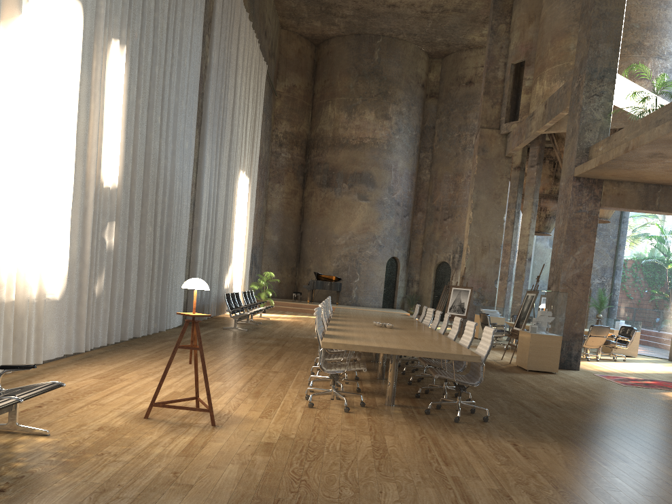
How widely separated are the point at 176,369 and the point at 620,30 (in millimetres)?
10579

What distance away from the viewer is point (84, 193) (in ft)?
26.6

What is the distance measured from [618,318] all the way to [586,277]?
24.5 m

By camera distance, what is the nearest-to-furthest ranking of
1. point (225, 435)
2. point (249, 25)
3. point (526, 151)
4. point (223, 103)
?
point (225, 435) → point (223, 103) → point (249, 25) → point (526, 151)

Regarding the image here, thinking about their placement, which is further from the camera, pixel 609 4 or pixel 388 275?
pixel 388 275

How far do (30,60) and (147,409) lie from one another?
3937 mm

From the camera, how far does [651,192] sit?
1207cm

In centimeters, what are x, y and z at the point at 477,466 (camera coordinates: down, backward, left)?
(171, -459, -113)

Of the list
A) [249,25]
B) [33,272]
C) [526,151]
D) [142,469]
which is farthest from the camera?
[526,151]

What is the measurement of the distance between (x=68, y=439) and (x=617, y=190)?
11136 millimetres

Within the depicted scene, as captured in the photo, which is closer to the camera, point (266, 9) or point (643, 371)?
point (643, 371)

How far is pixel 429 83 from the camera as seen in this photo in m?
27.8

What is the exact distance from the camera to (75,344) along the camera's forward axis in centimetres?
798

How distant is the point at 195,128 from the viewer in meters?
13.3

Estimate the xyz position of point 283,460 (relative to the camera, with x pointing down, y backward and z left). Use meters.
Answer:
(1.56, -4.32, 0.39)

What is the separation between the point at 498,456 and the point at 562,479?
61 centimetres

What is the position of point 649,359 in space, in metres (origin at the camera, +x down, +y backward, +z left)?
(2.94, -16.12, -8.63)

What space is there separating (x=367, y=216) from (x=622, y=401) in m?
17.7

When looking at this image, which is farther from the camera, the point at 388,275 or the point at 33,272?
the point at 388,275

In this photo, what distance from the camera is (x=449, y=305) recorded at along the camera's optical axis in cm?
1747

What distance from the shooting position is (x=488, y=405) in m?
7.24

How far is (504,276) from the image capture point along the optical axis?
65.6ft

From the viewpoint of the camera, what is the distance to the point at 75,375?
6853 millimetres
